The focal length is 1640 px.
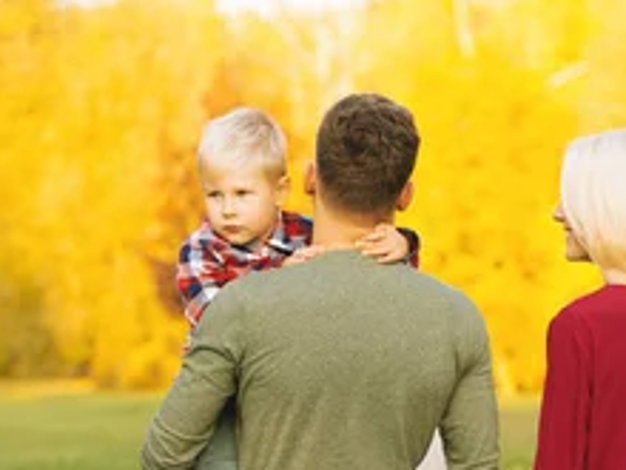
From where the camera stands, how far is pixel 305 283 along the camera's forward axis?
3.25 meters

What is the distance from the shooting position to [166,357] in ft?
143

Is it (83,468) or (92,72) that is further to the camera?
(92,72)

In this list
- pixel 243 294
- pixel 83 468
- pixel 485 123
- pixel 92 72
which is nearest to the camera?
pixel 243 294

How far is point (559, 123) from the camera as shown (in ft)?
115

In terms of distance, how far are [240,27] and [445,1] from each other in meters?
6.12

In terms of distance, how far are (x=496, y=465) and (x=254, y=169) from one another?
80 cm

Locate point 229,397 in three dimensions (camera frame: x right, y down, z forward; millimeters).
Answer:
(-166, 322, 3258)

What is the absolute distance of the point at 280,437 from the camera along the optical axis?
3.23m

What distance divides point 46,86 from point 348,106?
33.3 meters

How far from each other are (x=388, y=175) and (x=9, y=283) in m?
47.8

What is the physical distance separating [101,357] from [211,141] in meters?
41.7

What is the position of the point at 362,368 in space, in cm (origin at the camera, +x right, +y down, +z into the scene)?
(10, 26, 323)

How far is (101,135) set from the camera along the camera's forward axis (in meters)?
44.8

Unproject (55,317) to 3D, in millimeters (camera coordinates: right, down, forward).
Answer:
(-7311, 2371, 47273)

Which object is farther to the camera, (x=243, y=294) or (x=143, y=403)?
(x=143, y=403)

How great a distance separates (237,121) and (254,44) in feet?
134

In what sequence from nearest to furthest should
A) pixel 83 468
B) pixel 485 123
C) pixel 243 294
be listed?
pixel 243 294 → pixel 83 468 → pixel 485 123

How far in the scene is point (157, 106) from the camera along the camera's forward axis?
139ft

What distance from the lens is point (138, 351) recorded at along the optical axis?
143 ft

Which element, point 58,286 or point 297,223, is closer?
point 297,223

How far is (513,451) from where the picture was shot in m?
21.3

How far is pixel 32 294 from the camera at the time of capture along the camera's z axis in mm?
50436
